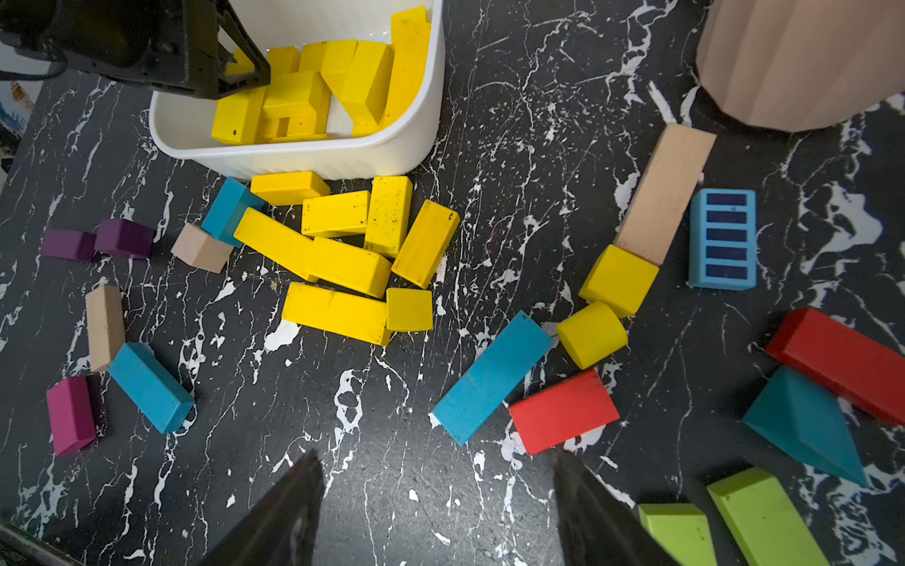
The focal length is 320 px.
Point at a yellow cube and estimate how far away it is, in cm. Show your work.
Location: (620, 278)
Endpoints: (607, 304), (632, 255)
Size in pixels = sqrt((632 - 607)**2 + (304 - 255)**2) = 55 px
Real size ~ 3.2 cm
Depth = focal length * real size / size in pixels = 320 * 3.2 / 55 = 18.6 cm
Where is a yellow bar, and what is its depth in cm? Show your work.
Location: (435, 225)
Endpoints: (408, 279), (444, 207)
Size in pixels = sqrt((444 - 408)**2 + (279 - 207)**2) = 80 px
Real size ~ 5.8 cm
Depth = focal length * real size / size in pixels = 320 * 5.8 / 80 = 23.2 cm
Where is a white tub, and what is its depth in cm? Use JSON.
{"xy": [281, 22], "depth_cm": 30.1}
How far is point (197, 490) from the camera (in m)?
0.26
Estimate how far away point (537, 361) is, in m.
0.21
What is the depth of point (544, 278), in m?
0.23
